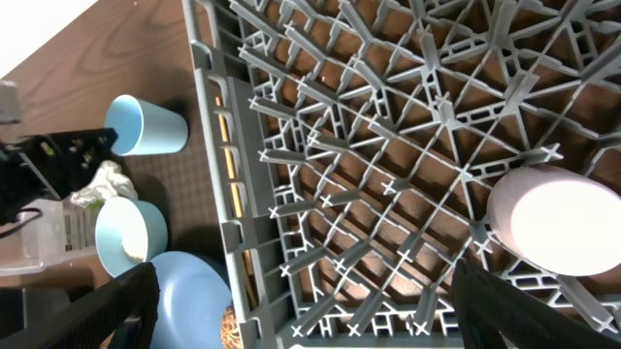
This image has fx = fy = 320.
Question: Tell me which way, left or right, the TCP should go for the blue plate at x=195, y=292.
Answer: The blue plate? left.

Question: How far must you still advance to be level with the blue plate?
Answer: The blue plate is 0.261 metres ahead.

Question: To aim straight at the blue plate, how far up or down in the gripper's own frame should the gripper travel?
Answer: Jog 0.268 metres down.

